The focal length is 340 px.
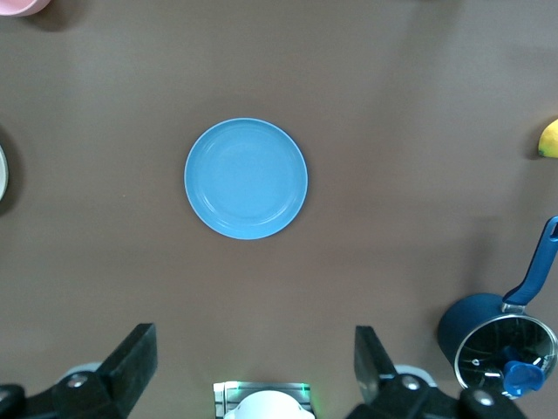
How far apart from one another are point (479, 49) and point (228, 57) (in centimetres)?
39.2

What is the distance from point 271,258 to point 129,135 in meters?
0.318

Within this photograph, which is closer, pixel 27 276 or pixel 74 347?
pixel 27 276

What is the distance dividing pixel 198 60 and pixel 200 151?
5.50 inches

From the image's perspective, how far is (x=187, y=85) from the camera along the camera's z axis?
1.748ft

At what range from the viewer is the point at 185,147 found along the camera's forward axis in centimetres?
55.7

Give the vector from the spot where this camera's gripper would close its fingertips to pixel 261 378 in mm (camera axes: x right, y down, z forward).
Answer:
(-28, 278, 513)

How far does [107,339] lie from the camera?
25.58 inches

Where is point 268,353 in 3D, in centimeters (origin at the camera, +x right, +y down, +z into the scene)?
(-2.6, 27.9, 66.1)

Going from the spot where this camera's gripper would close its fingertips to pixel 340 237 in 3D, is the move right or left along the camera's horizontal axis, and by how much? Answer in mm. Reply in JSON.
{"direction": "right", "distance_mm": 116}

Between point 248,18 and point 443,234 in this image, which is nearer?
point 248,18

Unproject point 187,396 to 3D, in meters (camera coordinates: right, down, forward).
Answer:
(-0.193, 0.381, 0.687)

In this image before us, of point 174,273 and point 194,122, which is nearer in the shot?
point 194,122

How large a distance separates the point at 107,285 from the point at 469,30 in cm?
74.7

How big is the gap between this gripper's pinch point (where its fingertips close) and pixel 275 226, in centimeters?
41.9

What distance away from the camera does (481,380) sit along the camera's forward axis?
0.597 m

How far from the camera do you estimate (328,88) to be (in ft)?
1.759

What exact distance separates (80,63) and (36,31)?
75mm

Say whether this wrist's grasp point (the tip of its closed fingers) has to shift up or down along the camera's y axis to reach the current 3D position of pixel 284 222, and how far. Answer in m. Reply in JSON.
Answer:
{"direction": "up", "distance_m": 0.040}

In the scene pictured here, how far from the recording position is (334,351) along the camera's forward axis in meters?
0.661

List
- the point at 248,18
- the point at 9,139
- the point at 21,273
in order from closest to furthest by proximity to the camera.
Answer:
the point at 248,18 < the point at 9,139 < the point at 21,273

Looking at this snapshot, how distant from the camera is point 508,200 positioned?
1.917 feet

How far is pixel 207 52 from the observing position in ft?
1.709

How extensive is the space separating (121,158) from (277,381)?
519 millimetres

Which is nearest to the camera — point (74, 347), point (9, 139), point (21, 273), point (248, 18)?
point (248, 18)

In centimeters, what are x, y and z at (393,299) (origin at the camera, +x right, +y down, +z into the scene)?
(21.2, 16.7, 63.3)

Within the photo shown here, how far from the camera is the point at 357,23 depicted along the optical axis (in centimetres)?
51.2
